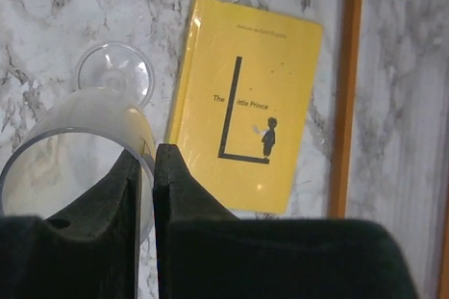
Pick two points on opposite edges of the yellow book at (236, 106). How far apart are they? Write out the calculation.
Actual size ≈ 14.7 cm
Edge pixels: (176, 94), (304, 120)
Size in the image = √((304 - 176)² + (120 - 94)²) = 131 px
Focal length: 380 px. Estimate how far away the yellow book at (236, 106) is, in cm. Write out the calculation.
Depth = focal length · actual size / size in the image = 380 · 14.7 / 131 = 42.6 cm
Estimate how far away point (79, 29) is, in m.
0.376
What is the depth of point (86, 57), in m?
0.380
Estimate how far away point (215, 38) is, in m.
0.390
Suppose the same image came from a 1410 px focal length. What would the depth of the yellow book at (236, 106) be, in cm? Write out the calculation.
Depth = focal length · actual size / size in the image = 1410 · 14.7 / 131 = 158.2 cm
